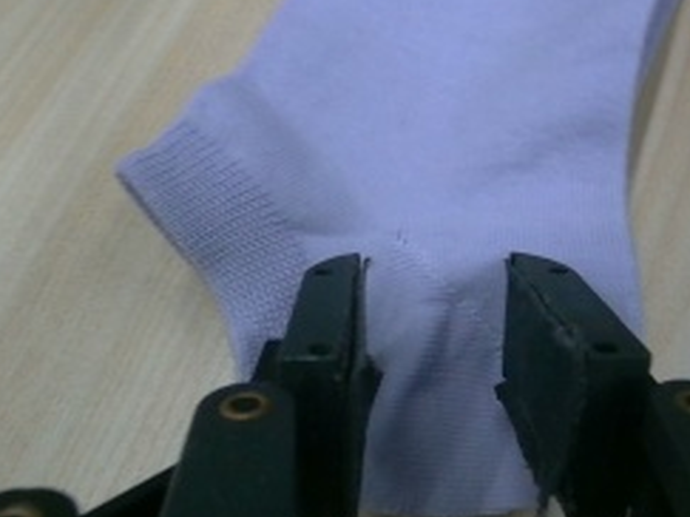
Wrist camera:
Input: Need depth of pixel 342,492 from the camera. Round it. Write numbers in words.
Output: Three inches.
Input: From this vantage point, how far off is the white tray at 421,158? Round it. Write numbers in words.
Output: Not in the image.
